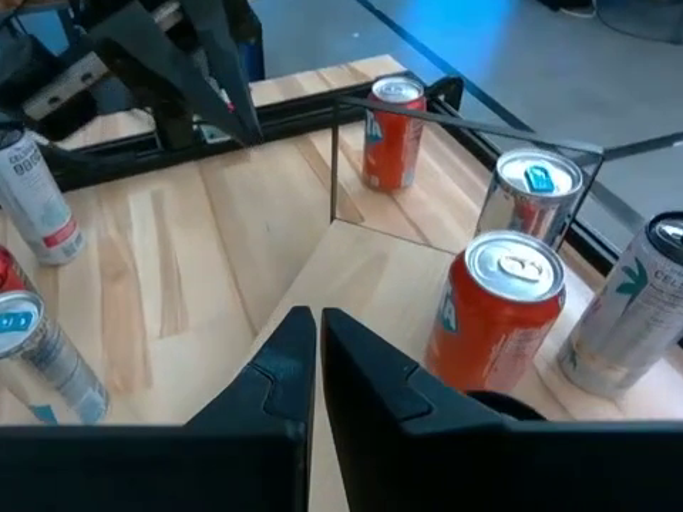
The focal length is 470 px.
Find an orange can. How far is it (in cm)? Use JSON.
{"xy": [504, 297], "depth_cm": 25.0}
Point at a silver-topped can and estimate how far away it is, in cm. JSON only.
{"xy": [14, 339], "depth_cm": 29.7}
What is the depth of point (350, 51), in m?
2.773
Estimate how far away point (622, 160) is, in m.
1.924
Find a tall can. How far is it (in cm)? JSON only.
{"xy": [672, 276], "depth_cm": 27.8}
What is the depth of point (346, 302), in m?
0.406
